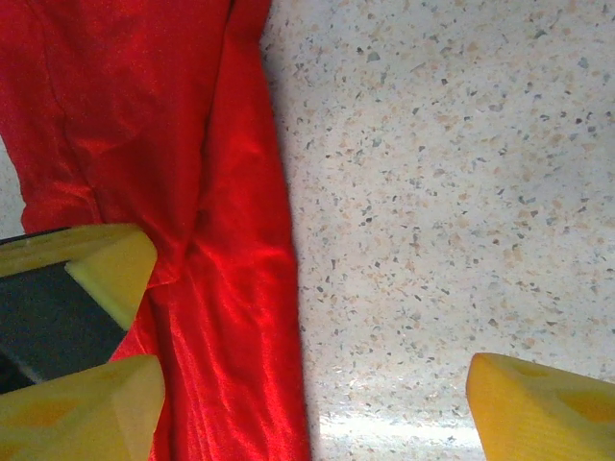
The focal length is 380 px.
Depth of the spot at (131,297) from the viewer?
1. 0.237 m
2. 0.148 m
2
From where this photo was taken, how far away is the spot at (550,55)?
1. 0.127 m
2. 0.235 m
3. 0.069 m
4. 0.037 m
1
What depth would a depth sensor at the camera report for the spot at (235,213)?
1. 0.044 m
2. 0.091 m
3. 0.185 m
3
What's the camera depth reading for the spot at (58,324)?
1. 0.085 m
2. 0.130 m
2
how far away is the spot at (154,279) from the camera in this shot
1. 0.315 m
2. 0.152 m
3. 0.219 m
3
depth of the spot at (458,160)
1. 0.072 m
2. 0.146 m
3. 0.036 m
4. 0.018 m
2
